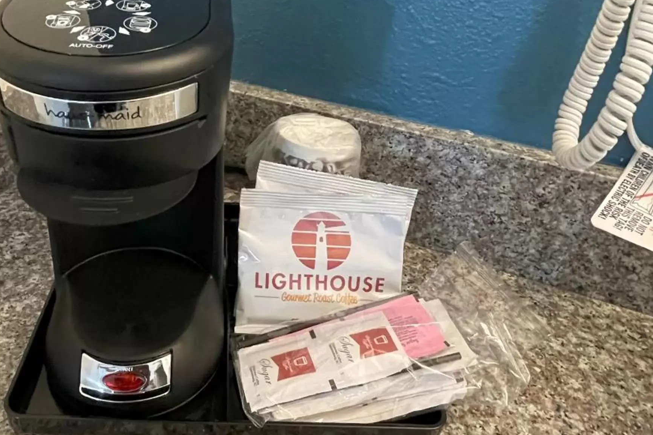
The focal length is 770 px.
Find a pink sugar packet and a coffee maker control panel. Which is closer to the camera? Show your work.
Pink sugar packet: at (413, 326), depth: about 45.9 cm
Coffee maker control panel: at (108, 8), depth: about 36.7 cm
Compare the depths: 36.7 < 45.9
Closer to the camera: coffee maker control panel
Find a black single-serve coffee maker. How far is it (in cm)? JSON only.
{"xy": [122, 163], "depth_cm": 34.2}
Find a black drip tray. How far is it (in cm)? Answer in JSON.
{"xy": [197, 413], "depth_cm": 42.6}
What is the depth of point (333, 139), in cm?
52.0
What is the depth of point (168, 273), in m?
0.47
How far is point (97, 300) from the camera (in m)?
0.45
